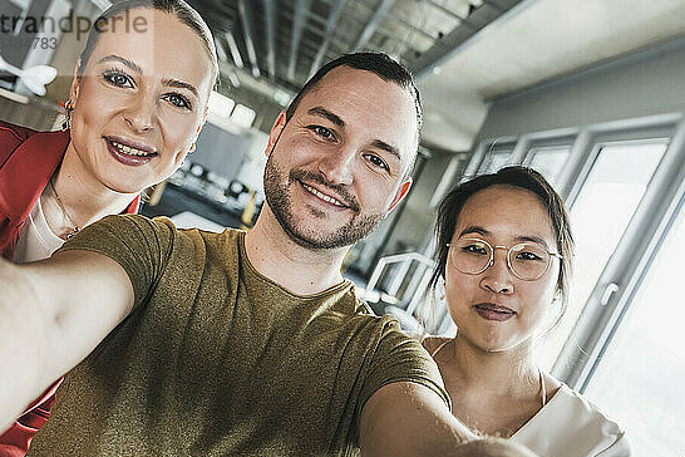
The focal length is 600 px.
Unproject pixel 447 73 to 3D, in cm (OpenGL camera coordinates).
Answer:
(108, 160, -618)

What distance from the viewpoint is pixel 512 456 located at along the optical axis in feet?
1.79

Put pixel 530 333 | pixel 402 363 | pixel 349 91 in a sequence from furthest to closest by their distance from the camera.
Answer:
pixel 530 333 > pixel 349 91 > pixel 402 363

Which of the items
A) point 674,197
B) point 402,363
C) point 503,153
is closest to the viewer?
point 402,363

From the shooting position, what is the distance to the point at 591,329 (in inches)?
133

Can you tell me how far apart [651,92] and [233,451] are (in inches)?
130

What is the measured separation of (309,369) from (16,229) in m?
0.66

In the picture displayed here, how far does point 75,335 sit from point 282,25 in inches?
340

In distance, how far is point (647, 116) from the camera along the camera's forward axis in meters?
3.37

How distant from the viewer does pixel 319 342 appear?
3.41ft

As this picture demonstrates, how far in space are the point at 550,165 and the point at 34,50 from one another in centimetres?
521

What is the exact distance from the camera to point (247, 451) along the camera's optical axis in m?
0.95

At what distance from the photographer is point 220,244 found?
1139 millimetres

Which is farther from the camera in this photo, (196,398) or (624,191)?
(624,191)

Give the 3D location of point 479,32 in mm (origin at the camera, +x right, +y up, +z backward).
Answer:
(911, 1302, -3973)

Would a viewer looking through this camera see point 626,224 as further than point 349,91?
Yes

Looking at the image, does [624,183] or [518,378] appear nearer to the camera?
[518,378]

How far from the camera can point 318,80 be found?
4.46 ft

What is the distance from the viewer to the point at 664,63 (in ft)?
11.1

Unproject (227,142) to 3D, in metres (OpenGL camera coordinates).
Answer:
(-0.99, 0.74, -5.15)

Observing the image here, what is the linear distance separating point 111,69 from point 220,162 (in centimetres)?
385

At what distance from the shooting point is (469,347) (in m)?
1.54

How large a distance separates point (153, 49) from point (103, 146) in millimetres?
239
